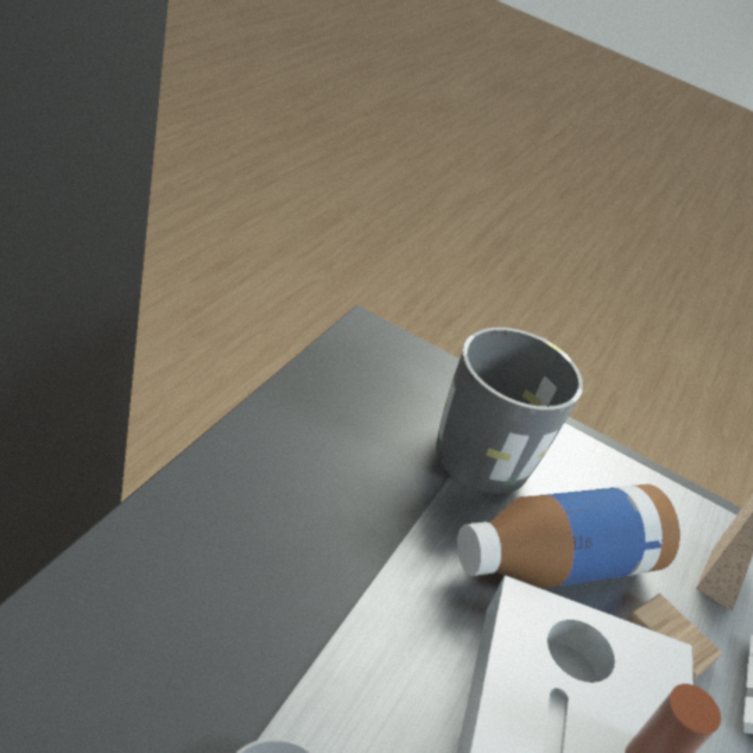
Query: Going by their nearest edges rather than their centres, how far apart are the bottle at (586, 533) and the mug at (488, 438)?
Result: ~1.2 inches
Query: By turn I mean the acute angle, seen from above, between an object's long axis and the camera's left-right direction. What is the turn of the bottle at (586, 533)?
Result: ~18°
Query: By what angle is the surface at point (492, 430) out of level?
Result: ~88°
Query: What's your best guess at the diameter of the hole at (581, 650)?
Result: ~1.6 inches
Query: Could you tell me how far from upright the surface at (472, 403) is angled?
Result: ~1°
